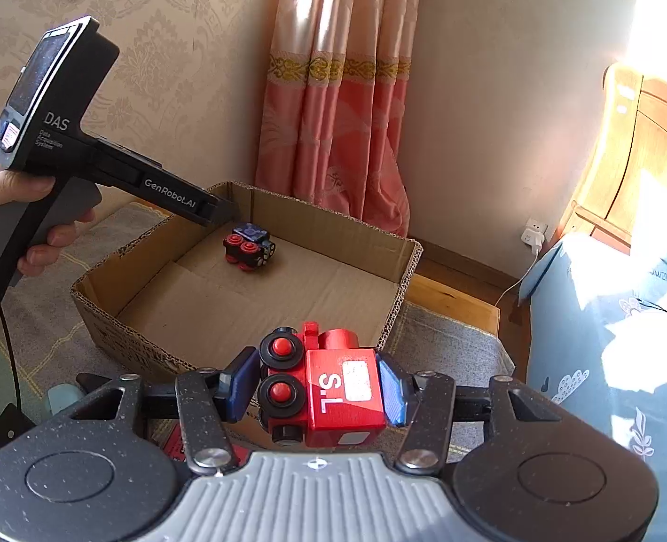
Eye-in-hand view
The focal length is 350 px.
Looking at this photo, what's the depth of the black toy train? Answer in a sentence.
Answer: In camera coordinates, the black toy train has a depth of 37.0 centimetres.
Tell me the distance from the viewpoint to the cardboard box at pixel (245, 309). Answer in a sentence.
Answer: From the lens, the cardboard box at pixel (245, 309) is about 33.9 centimetres away.
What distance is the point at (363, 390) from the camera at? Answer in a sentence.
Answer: From the lens, the point at (363, 390) is about 10.9 centimetres away.
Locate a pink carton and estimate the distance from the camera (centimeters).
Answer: I'd need a view that shows the pink carton, and this one doesn't.
